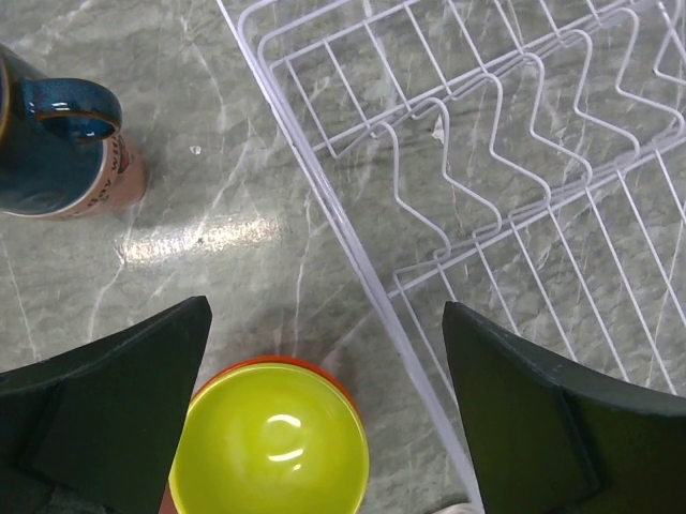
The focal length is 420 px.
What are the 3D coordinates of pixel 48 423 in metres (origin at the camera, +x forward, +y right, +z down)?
(0.070, -0.049, 0.028)

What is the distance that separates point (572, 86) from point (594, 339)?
0.655 feet

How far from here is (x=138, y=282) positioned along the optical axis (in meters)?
0.29

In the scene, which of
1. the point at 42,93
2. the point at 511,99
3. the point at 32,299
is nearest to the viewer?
the point at 42,93

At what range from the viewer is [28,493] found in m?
0.07

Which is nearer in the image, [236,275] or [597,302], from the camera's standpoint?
[236,275]

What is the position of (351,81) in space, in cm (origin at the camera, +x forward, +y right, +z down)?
(30.5, 0.7, -13.0)

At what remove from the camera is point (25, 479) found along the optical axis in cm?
6.7

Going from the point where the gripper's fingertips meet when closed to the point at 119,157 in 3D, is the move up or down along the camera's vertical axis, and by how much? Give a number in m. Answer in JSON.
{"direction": "up", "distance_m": 0.072}

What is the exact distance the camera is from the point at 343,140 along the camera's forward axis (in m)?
0.30

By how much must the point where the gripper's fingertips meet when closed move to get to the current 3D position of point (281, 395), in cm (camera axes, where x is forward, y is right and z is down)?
(11.4, -3.2, 6.8)

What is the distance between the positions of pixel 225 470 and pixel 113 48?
0.29 meters

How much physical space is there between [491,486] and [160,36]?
32.7 centimetres

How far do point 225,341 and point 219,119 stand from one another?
6.20 inches

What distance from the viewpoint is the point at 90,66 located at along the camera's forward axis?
0.29 m

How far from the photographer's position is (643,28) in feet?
1.08

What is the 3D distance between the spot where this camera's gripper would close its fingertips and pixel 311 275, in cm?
15.6

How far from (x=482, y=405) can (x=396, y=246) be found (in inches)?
8.18

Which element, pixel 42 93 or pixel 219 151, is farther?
pixel 219 151

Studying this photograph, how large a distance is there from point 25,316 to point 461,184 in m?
0.32

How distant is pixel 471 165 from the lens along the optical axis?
316mm

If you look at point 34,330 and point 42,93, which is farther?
point 34,330

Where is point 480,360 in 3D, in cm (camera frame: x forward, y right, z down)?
(11.1, 3.7, 2.7)

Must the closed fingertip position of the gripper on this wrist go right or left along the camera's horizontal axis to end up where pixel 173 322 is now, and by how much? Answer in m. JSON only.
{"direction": "left", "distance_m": 0.042}

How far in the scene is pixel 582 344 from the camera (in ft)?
1.07

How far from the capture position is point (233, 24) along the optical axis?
296mm

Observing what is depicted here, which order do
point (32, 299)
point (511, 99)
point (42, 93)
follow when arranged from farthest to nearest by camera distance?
1. point (511, 99)
2. point (32, 299)
3. point (42, 93)
